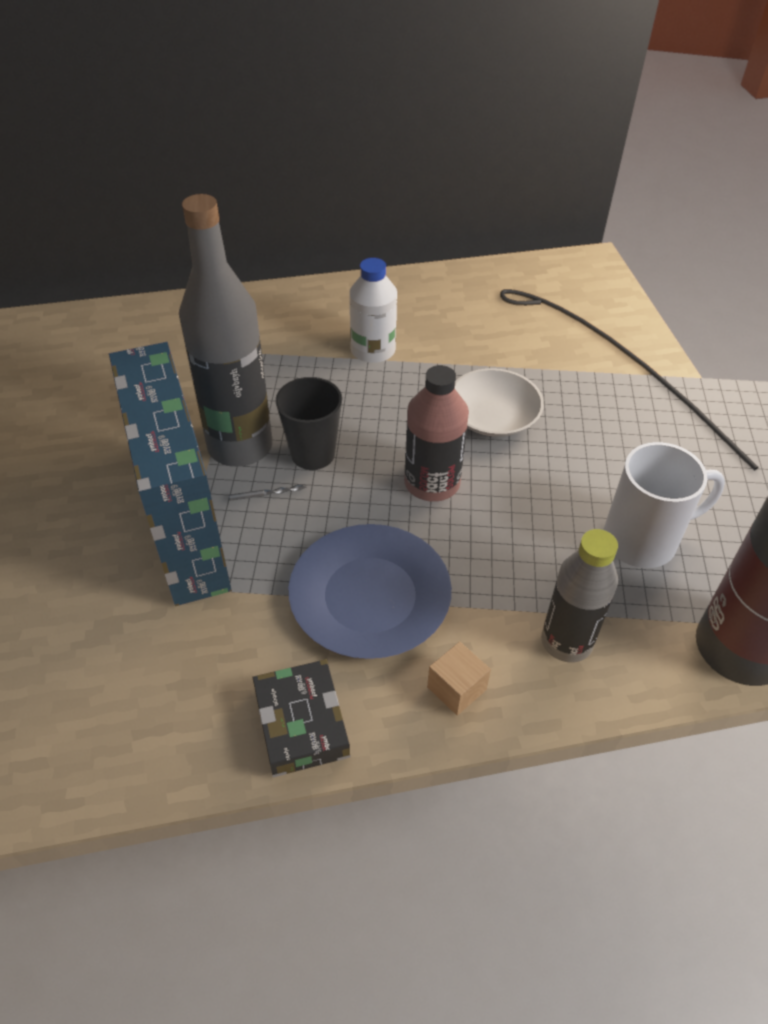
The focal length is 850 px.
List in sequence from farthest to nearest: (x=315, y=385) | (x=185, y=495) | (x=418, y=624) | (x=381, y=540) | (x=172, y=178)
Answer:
1. (x=172, y=178)
2. (x=315, y=385)
3. (x=381, y=540)
4. (x=418, y=624)
5. (x=185, y=495)

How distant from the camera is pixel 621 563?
34.58 inches

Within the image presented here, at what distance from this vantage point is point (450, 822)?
4.367ft

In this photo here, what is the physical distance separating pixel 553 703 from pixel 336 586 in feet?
0.78

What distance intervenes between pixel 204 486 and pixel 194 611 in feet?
0.54

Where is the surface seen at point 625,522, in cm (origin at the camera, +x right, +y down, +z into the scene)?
(24.0, 1.0, 84.4)

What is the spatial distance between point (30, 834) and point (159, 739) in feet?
0.41

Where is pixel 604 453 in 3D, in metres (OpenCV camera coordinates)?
(0.254, -0.067, 0.980)

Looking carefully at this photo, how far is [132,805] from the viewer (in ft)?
2.33

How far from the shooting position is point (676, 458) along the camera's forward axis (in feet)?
2.78

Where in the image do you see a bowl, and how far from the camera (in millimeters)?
[499,401], 1029 millimeters

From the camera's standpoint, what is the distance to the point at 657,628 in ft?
2.72

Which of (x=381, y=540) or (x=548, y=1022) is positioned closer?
(x=381, y=540)

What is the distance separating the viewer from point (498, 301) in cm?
116.4

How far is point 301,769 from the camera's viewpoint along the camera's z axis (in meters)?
0.73

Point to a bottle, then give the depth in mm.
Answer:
[581, 598], 725 mm

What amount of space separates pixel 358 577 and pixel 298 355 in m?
0.36

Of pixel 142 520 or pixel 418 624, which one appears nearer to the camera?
pixel 418 624

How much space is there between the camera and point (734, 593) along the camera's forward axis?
734 mm
